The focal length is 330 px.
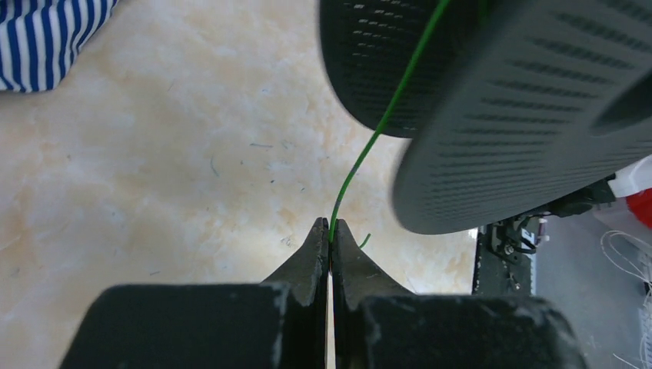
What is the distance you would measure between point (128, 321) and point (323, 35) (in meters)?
0.105

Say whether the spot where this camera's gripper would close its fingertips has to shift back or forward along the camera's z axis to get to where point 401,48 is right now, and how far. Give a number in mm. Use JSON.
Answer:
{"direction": "back", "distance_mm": 22}

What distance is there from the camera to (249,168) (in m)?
0.329

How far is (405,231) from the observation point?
410 mm

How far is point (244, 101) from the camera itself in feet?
1.140

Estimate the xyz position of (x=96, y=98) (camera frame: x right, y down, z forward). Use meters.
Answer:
(-0.197, -0.073, 0.276)

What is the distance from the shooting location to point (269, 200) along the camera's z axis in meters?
0.330

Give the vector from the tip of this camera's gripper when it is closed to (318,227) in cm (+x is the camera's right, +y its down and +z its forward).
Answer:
(-0.5, -0.2, -1.9)

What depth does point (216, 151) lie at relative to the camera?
316mm

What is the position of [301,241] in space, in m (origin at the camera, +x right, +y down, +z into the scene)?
(-0.030, 0.058, 0.335)

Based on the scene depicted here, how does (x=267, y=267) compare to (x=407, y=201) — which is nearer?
(x=407, y=201)

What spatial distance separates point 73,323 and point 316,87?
12.62 inches

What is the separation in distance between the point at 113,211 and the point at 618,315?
32.44 inches

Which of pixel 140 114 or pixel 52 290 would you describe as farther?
pixel 140 114

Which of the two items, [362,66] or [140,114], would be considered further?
[140,114]

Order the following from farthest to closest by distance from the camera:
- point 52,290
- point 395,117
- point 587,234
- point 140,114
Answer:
point 587,234 → point 140,114 → point 52,290 → point 395,117

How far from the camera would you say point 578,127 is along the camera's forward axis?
9.9 cm

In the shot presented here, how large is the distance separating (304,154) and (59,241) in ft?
0.736

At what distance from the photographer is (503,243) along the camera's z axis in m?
0.490

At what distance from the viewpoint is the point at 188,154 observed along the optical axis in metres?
0.302

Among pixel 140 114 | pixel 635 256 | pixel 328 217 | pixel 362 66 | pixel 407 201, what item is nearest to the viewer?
pixel 407 201

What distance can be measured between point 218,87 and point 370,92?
0.795 ft

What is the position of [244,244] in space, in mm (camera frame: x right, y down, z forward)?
(-80, 55, 305)

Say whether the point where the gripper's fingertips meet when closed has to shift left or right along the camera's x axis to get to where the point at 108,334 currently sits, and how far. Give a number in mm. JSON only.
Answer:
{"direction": "left", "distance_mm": 21}

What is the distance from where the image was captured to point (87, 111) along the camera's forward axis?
27.0 cm

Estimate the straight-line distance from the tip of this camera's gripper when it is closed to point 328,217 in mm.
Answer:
211

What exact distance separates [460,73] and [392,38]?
7.1cm
